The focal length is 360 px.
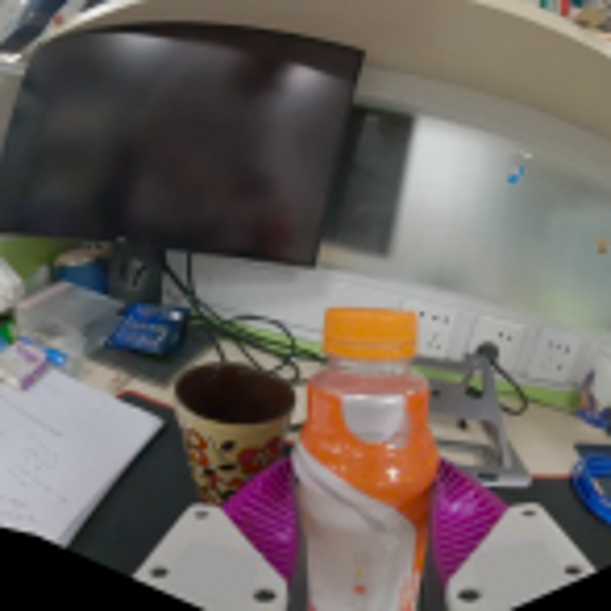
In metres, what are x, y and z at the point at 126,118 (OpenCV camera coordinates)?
(-0.255, -0.251, 0.402)

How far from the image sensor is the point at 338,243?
0.55m

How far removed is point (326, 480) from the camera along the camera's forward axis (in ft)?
0.34

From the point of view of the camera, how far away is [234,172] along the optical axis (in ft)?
1.48

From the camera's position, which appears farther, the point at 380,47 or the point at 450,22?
the point at 380,47

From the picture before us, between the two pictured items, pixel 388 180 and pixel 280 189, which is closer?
pixel 280 189

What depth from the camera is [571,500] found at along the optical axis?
10.73 inches

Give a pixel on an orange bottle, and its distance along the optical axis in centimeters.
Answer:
(363, 471), 10.1 centimeters

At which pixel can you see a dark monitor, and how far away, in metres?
[176,139], 0.424 metres

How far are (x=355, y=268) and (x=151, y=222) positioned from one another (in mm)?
307

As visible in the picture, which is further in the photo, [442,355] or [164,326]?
[442,355]

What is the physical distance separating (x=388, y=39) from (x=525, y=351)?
0.49 meters

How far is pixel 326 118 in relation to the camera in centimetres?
43.4

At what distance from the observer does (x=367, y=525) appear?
10.1cm

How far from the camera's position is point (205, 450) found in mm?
226

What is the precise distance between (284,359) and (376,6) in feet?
1.59

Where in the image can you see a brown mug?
(234, 409)

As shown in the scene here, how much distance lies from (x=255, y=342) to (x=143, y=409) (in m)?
0.24

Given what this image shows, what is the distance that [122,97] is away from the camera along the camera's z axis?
0.39 m

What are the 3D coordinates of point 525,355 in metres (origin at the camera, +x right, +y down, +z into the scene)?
(0.339, 0.078, 0.486)
